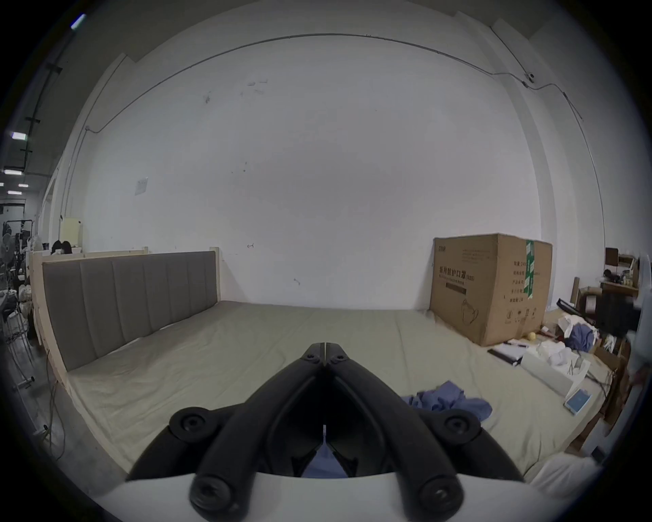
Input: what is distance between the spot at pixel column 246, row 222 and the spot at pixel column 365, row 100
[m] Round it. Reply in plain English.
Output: Straight-line distance, the spot at pixel column 246, row 222 to the spot at pixel column 365, row 100: 1.3 metres.
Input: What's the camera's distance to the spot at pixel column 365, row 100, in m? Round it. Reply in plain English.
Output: The distance from the camera to the spot at pixel column 365, row 100 is 1.1 metres.
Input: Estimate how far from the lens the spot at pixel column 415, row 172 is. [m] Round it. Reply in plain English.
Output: The camera sees the spot at pixel column 415, row 172 at a depth of 1.2 metres.
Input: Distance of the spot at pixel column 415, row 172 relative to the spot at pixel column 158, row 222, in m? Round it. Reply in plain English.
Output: distance from the spot at pixel column 158, row 222 to the spot at pixel column 415, row 172 is roughly 2.1 metres
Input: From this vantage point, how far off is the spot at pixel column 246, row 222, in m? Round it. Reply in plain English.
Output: The range from the camera to the spot at pixel column 246, row 222 is 1.2 metres.
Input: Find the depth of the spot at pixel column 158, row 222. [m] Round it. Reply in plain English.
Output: From the viewpoint of this photo, the spot at pixel column 158, row 222 is 1.3 metres away.
